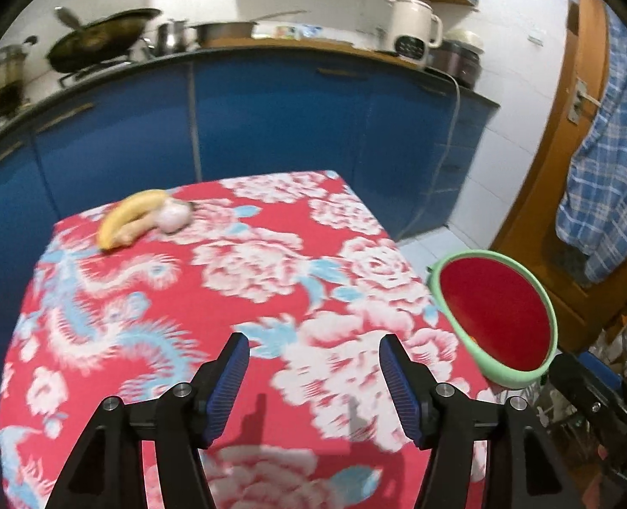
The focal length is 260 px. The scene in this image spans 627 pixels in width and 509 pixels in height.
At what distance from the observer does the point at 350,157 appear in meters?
0.746

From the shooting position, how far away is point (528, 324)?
1.102 feet

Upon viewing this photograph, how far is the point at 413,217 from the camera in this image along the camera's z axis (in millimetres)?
1130

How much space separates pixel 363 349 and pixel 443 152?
3.298ft

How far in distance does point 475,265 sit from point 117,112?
29.35 inches

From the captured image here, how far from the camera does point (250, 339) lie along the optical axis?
0.223 meters

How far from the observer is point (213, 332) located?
224 mm

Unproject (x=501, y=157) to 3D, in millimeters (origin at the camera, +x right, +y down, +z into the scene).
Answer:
(889, -480, 959)

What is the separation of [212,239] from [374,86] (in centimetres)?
61.3

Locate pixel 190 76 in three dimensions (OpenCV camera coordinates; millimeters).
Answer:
(-249, -365, 400)

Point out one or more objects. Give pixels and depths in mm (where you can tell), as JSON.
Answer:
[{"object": "white kettle", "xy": [411, 26]}, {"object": "yellow banana peel", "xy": [129, 217], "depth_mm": 316}, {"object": "red floral cloth", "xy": [246, 302], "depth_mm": 254}, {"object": "blue plaid shirt", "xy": [611, 150]}, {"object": "wok", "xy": [97, 39]}]

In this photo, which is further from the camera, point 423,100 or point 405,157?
point 405,157

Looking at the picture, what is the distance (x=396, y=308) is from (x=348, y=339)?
0.223 ft

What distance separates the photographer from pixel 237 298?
0.840ft

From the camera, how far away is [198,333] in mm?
221

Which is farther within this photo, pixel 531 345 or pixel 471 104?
pixel 471 104

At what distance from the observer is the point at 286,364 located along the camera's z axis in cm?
21.0

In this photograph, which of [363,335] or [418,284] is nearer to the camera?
[363,335]
